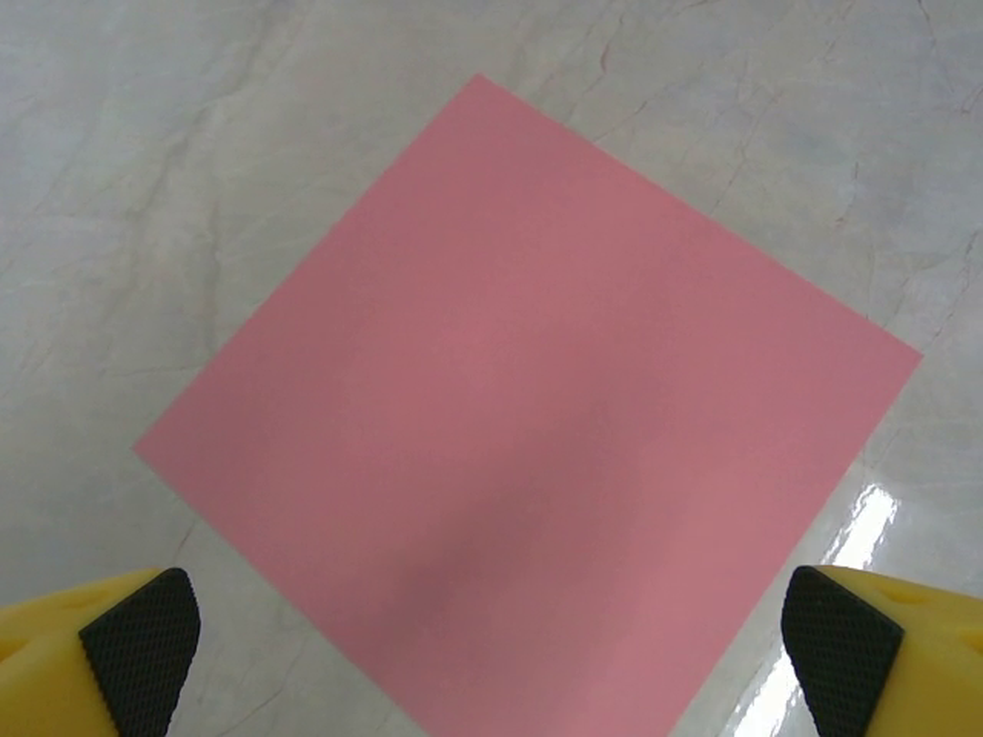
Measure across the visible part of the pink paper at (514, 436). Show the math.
Actual size ≈ 18.8 cm
Endpoints: (286, 282), (756, 599)
Size in the image = √((756 - 286)² + (599 - 282)²) = 567 px
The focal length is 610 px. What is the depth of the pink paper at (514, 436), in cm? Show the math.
Distance = focal length · actual size / size in the image = 610 · 18.8 / 567 = 20.2 cm
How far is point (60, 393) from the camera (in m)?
0.214
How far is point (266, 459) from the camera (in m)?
0.202
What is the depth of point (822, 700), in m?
0.083
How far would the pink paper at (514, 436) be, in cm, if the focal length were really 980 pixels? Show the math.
Distance = focal length · actual size / size in the image = 980 · 18.8 / 567 = 32.5 cm
